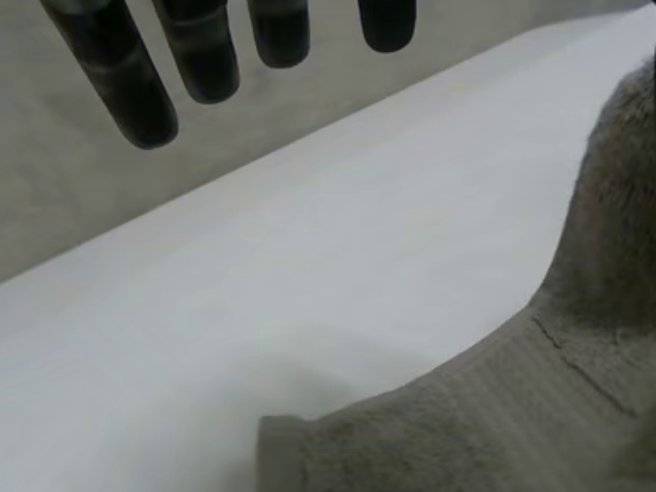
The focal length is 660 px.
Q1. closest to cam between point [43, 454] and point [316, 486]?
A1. Of point [43, 454] and point [316, 486], the shallower in depth is point [316, 486].

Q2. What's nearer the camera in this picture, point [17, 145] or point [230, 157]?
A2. Checking point [17, 145] against point [230, 157], the one with less depth is point [17, 145].

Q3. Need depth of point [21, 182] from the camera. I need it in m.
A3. Relative to the camera, point [21, 182] sits at a depth of 0.587 m.

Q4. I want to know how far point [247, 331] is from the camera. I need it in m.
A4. As far as I can tell, point [247, 331] is 0.310 m from the camera.

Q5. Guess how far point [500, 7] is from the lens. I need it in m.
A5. The camera is separated from point [500, 7] by 0.890 m.

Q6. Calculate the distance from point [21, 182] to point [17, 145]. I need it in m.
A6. Between point [21, 182] and point [17, 145], the distance is 0.030 m.

